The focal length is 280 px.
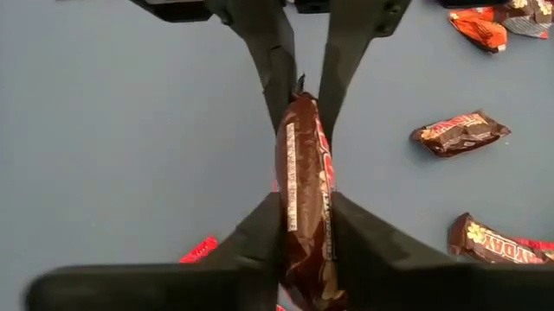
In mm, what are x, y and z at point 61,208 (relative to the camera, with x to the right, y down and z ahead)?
(-192, 46, 245)

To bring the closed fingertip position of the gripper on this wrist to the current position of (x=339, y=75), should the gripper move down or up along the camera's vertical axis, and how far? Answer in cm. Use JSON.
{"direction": "up", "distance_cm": 5.2}

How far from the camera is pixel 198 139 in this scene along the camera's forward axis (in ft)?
0.920

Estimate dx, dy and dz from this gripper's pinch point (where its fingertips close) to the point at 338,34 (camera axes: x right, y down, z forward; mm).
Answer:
(13, -68, 2)

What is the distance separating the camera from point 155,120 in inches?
11.18

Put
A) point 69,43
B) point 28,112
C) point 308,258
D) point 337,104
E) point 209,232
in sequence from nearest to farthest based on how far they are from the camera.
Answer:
point 308,258 < point 337,104 < point 209,232 < point 28,112 < point 69,43

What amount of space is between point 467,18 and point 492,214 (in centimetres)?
25.5

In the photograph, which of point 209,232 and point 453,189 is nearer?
point 209,232

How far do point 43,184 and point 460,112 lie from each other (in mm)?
435

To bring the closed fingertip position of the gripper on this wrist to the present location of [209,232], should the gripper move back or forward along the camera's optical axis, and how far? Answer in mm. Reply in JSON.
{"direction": "forward", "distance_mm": 139}

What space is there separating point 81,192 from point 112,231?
0.161ft

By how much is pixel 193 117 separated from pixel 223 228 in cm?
11.9

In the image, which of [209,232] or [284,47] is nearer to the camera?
[284,47]

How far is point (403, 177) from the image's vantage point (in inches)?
11.14

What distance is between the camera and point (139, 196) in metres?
0.255

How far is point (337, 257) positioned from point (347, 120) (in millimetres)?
231

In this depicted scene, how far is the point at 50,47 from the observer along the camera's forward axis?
1.003 feet

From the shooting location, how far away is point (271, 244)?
6.7 cm

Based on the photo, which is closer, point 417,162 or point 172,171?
point 172,171

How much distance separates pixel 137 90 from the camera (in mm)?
295

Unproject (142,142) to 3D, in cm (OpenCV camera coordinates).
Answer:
(-13.4, -1.4, 27.4)

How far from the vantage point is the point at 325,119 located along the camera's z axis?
0.394 ft

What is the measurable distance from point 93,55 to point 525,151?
491mm

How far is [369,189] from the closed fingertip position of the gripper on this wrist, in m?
0.184

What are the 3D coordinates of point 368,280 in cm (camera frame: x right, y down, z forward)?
(2.2, 3.1, 6.9)

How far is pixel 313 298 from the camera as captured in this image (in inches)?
3.39

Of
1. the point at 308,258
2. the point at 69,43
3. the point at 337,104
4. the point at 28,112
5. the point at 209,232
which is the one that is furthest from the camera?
the point at 69,43
